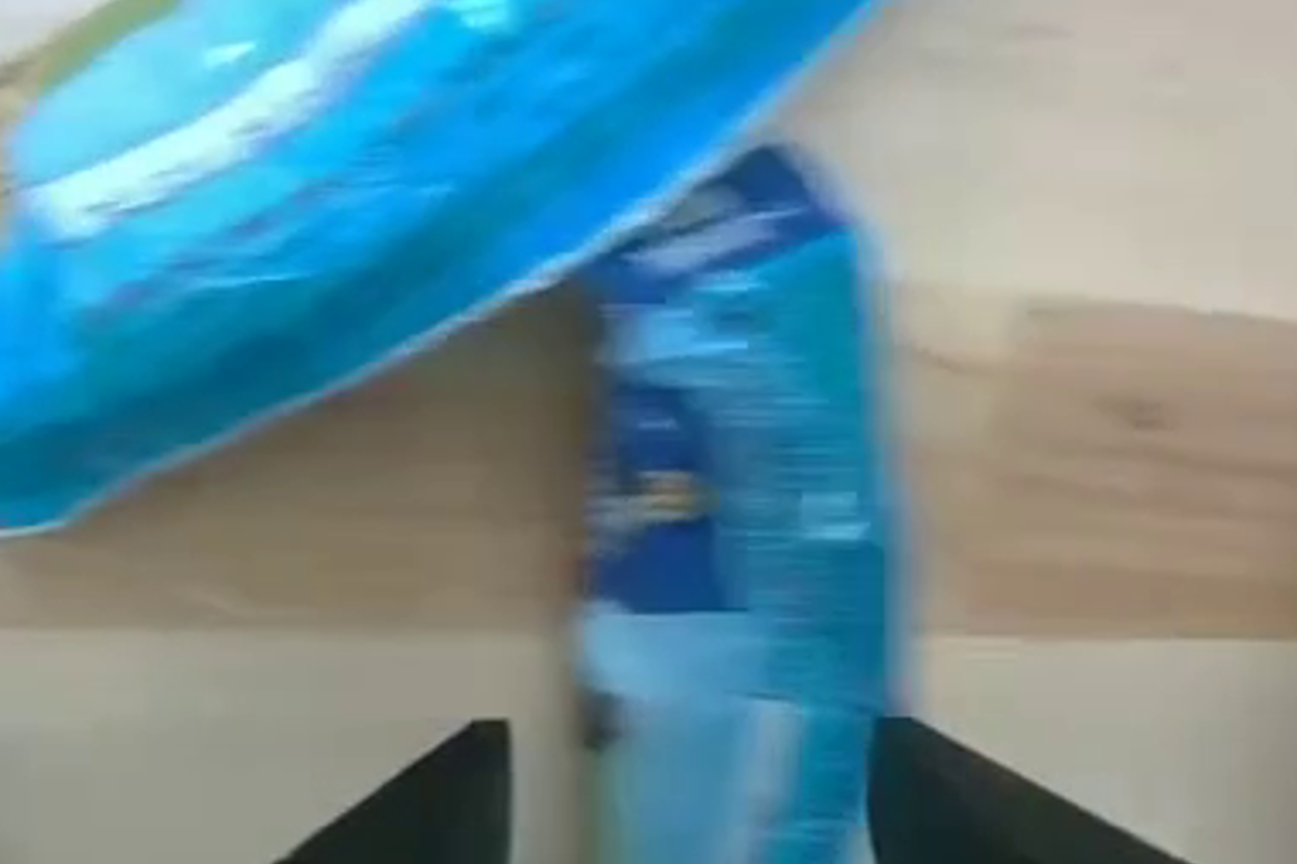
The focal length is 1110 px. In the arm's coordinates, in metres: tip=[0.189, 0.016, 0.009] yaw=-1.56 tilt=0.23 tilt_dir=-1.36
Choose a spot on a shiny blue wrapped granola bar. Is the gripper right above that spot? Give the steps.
Shiny blue wrapped granola bar: pixel (738, 667)
Spot straight below the gripper: (689, 751)
Error right in the picture: about 0.004 m
Error up in the picture: about 0.009 m
Picture right, in the arm's axes = (cos(yaw), sin(yaw)) = (cos(-1.56), sin(-1.56)) = (0.011, -1.000)
Picture up, in the arm's axes = (-sin(yaw), cos(yaw)) = (1.000, 0.011)
Move = error right * picture right + error up * picture up = 0.004 * (0.011, -1.000) + 0.009 * (1.000, 0.011) = (0.009, -0.004) m
Target = tip + move = (0.189, 0.016) + (0.009, -0.004) = (0.198, 0.012) m
Length of the move = sqrt(0.009^2 + (-0.004)^2) = 0.010 m
Lined up (within 0.02 m)? 0.010 < 0.02, so yes
